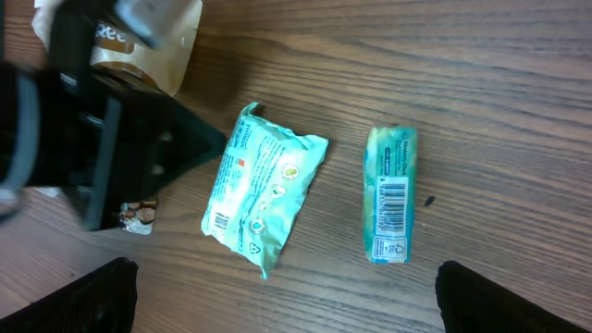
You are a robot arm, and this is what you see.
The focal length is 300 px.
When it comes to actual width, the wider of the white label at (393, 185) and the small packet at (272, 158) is the small packet.
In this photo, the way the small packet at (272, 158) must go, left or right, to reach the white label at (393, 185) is right.
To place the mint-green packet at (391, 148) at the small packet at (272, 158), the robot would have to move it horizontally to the left in the image.
